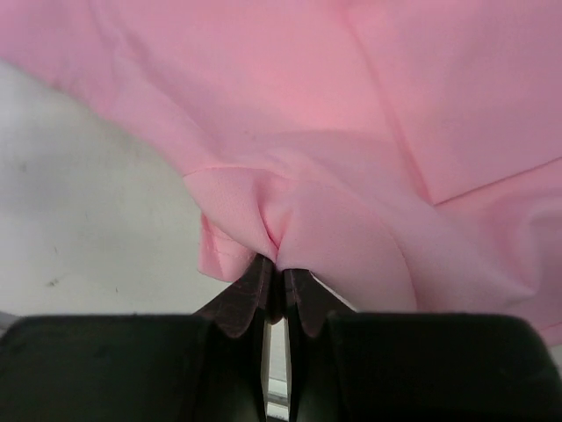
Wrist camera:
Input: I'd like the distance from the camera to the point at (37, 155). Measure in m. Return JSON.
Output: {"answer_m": 0.31}
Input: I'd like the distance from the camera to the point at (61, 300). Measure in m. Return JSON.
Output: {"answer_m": 0.31}
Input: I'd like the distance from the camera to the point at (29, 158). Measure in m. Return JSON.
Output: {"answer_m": 0.31}
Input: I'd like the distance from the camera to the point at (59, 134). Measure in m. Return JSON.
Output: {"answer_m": 0.30}
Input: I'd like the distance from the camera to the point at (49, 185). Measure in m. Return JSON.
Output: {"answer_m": 0.31}
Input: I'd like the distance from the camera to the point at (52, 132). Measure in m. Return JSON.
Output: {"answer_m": 0.30}
